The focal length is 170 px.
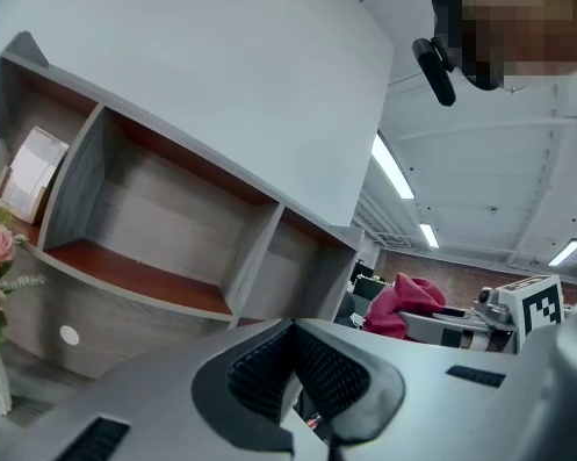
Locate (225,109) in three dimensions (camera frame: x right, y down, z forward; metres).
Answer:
(-0.143, -0.270, 0.338)

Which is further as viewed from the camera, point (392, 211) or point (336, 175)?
point (392, 211)

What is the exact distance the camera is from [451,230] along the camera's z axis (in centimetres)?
293.6

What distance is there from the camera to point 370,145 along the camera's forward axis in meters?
0.64

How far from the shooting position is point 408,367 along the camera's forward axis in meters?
0.05

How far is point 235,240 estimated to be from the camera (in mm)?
390

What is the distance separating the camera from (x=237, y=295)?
281 millimetres

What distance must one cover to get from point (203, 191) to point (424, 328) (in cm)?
42.0

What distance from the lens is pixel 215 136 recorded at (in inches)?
13.22

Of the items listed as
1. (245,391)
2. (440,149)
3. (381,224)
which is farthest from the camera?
(381,224)

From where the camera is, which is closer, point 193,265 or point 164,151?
point 164,151

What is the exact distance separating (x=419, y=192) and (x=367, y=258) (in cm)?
285.4

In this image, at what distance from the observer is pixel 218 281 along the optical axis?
374 millimetres

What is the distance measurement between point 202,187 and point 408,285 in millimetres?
391

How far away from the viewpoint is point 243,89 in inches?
13.80

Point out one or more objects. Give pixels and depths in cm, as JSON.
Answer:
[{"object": "cloth", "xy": [404, 300], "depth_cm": 16.9}]

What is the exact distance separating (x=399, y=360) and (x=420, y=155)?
8.530ft

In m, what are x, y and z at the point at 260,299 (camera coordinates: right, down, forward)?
(-0.074, 0.180, 0.440)
